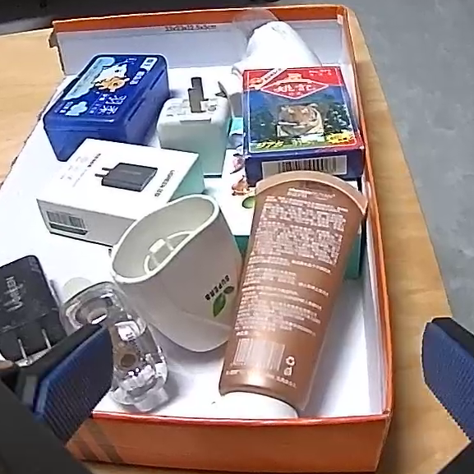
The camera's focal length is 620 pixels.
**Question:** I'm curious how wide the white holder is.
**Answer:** 5.2 cm

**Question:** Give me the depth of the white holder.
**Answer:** 23.6 cm

